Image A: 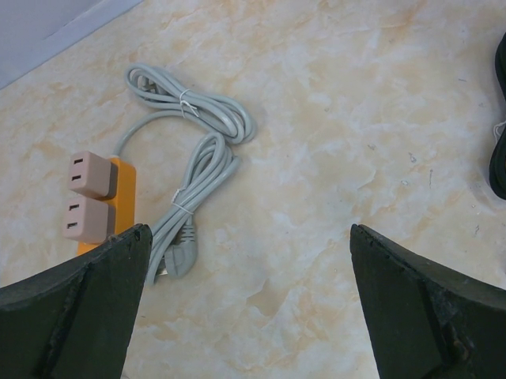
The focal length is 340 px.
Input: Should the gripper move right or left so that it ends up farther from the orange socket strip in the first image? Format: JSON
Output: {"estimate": "right"}
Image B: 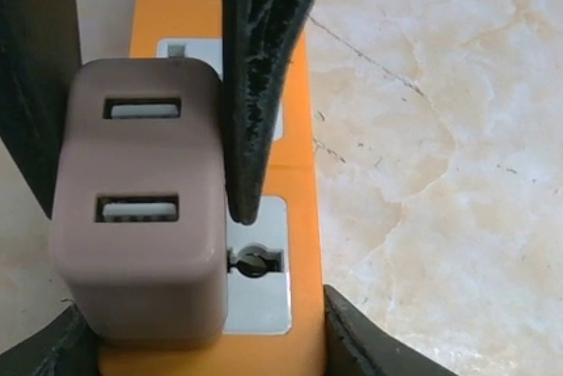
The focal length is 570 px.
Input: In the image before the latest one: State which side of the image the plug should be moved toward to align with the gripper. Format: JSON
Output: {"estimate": "right"}
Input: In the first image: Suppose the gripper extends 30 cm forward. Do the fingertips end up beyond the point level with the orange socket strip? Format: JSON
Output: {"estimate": true}
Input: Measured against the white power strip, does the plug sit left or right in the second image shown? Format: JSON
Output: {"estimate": "left"}
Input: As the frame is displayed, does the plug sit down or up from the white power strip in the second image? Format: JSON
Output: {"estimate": "up"}
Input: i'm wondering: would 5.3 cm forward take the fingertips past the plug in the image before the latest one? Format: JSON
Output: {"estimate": false}
